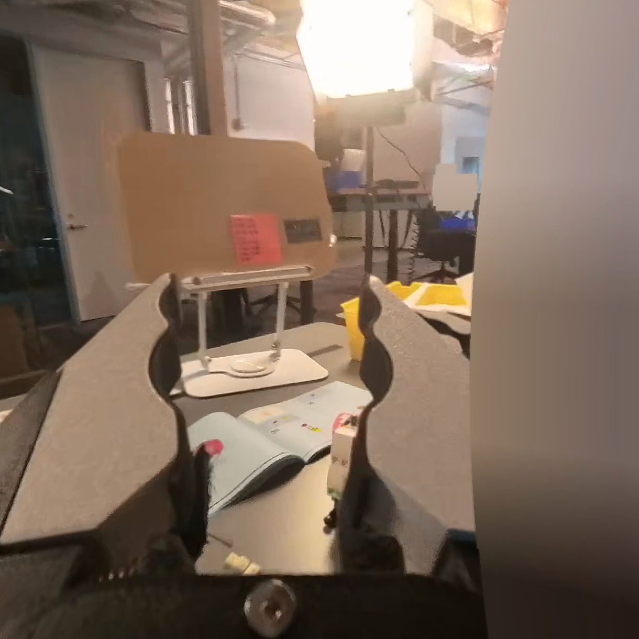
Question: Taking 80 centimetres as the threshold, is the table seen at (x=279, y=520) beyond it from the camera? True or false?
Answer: False

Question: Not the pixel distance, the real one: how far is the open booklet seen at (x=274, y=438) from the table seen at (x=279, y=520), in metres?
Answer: 0.122 metres

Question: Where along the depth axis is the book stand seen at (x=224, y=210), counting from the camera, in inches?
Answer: 24.9 inches

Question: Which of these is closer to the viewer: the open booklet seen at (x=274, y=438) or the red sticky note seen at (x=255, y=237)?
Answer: The open booklet

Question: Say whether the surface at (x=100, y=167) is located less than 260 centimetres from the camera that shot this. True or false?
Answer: False

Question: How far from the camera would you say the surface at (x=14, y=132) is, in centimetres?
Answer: 331.8 centimetres

